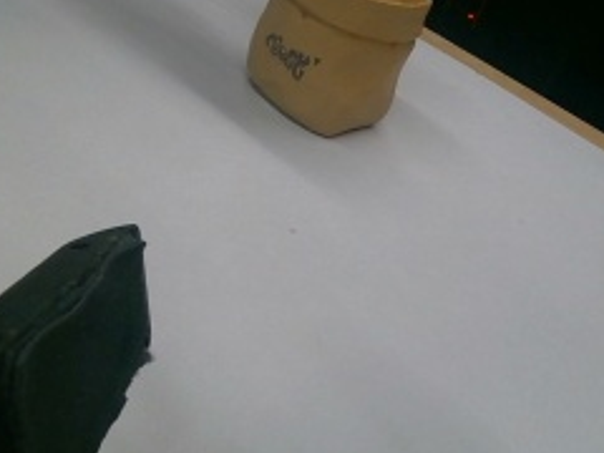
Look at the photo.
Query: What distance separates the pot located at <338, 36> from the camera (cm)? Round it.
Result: 26 cm.
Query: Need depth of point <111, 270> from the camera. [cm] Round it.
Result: 8 cm.
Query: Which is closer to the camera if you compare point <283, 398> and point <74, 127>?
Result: Point <283, 398>.
